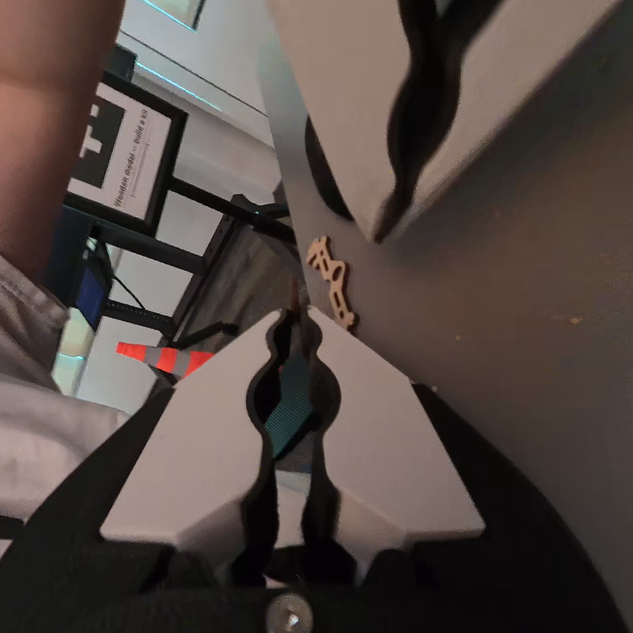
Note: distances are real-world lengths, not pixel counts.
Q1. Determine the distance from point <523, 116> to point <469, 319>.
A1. 63 mm

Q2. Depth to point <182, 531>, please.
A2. 61 mm

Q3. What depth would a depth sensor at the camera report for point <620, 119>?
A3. 102 mm

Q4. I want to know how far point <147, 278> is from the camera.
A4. 2734 mm

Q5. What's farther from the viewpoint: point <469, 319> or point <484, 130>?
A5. point <469, 319>

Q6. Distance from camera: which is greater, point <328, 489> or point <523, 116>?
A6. point <523, 116>

